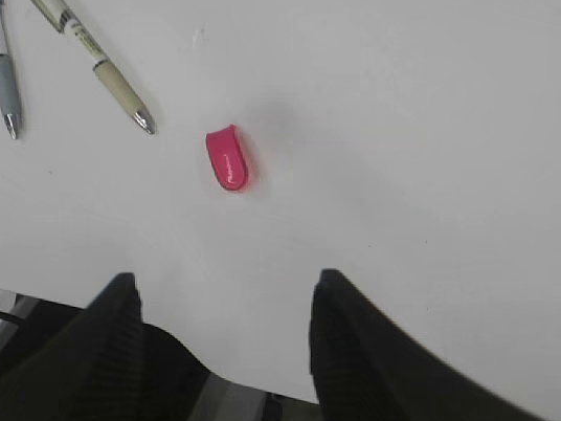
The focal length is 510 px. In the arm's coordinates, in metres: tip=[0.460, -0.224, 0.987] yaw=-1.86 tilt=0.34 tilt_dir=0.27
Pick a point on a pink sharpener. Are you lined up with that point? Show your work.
Pink sharpener: at (228, 158)
Going straight down, the gripper lands at: (277, 176)
Gap right in the image ≈ -0.025 m
Gap up in the image ≈ 0.013 m
Image right, in the arm's axes = (cos(yaw), sin(yaw)) = (cos(-1.86), sin(-1.86)) = (-0.285, -0.958)
Image up, in the arm's axes = (-sin(yaw), cos(yaw)) = (0.958, -0.285)
Move = gap right × image right + gap up × image up = -0.025 × (-0.285, -0.958) + 0.013 × (0.958, -0.285) = (0.020, 0.020) m
Target = tip + move = (0.460, -0.224) + (0.020, 0.020) = (0.480, -0.204) m
Length of the move = √(0.020² + 0.020²) = 0.028 m
Lined up (within 0.02 m)? 0.028 ≥ 0.02, so no
